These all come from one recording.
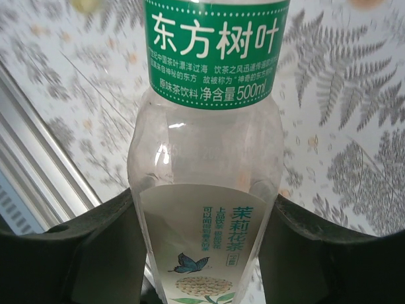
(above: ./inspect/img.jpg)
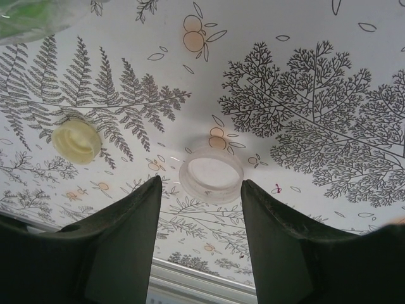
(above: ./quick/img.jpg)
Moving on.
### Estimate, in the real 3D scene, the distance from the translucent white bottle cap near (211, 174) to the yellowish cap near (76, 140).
98mm

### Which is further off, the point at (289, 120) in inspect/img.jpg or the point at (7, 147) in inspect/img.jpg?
the point at (7, 147) in inspect/img.jpg

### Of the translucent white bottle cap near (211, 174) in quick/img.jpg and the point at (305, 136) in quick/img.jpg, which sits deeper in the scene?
the translucent white bottle cap near (211, 174) in quick/img.jpg

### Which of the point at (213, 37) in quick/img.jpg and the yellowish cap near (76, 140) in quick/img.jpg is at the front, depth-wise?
the point at (213, 37) in quick/img.jpg

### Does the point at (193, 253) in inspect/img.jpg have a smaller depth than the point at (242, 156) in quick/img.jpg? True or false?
true

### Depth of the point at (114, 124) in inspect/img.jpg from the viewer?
311mm

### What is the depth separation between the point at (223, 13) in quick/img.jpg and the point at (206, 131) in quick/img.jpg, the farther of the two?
40mm

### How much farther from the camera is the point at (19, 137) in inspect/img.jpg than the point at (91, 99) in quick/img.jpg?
182mm

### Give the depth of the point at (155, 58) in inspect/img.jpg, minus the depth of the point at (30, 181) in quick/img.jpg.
-152mm

